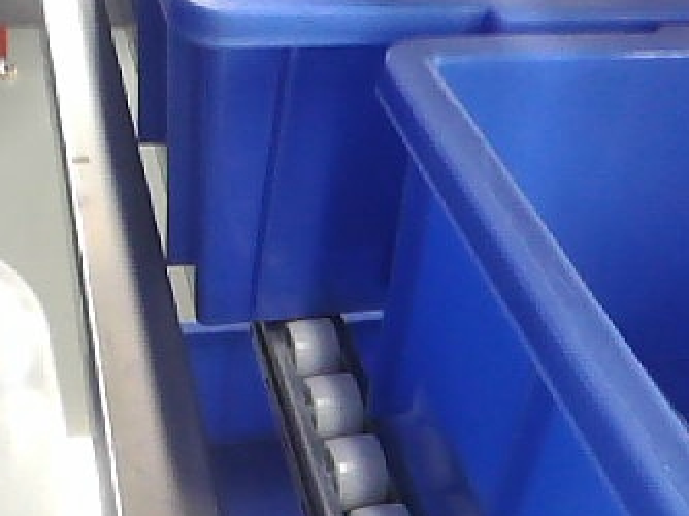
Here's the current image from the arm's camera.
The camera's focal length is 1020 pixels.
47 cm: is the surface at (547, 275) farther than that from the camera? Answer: No
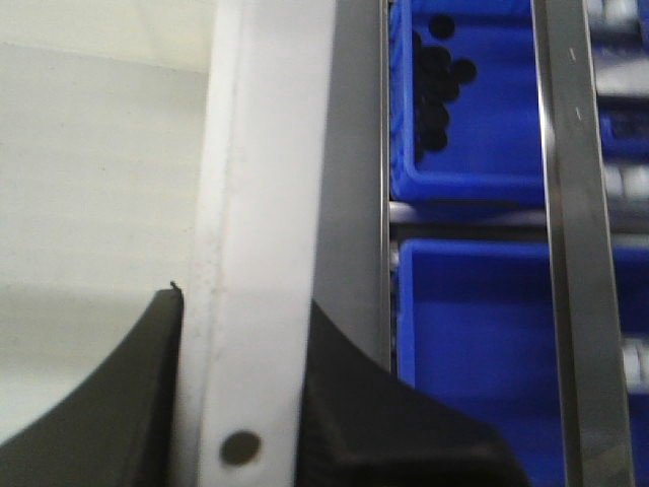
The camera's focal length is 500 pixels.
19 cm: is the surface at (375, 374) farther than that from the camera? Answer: No
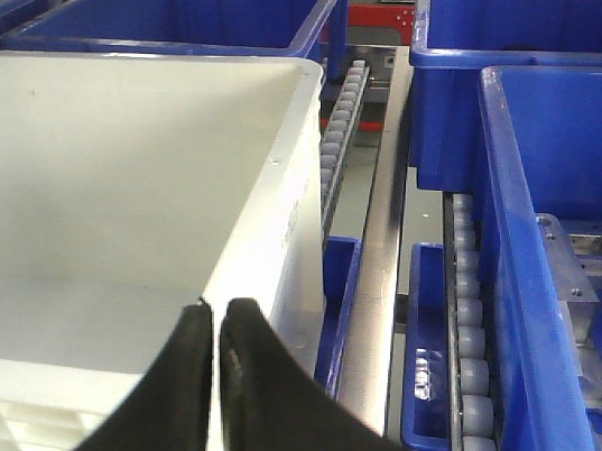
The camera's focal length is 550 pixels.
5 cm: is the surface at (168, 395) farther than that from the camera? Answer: Yes
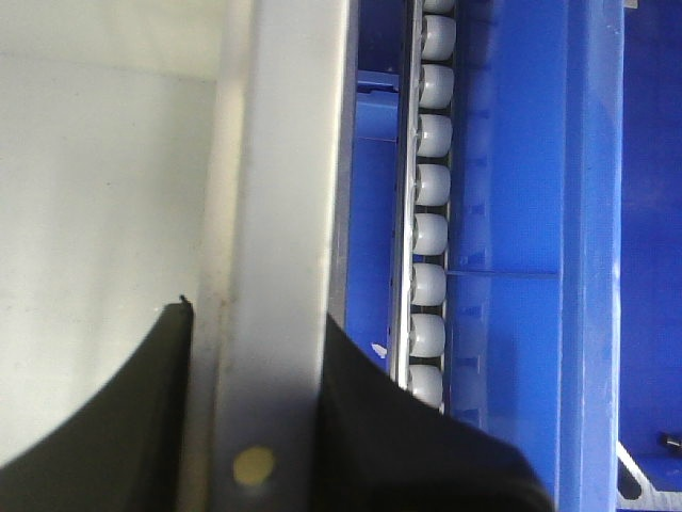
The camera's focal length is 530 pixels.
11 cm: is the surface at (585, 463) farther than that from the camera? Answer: Yes
